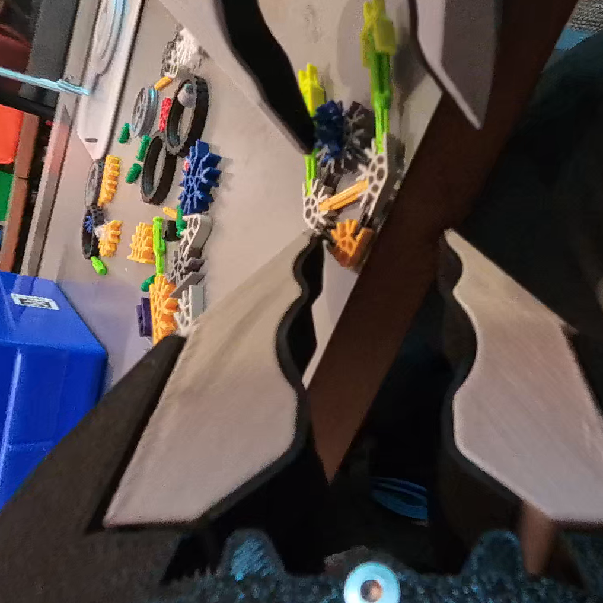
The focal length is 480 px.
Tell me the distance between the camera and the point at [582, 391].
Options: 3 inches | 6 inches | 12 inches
3 inches

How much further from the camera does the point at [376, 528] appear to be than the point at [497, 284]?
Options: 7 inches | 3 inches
3 inches

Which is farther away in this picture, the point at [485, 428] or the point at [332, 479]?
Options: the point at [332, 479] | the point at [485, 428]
the point at [332, 479]

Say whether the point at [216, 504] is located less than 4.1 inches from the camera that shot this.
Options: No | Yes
Yes

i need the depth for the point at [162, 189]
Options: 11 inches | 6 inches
11 inches

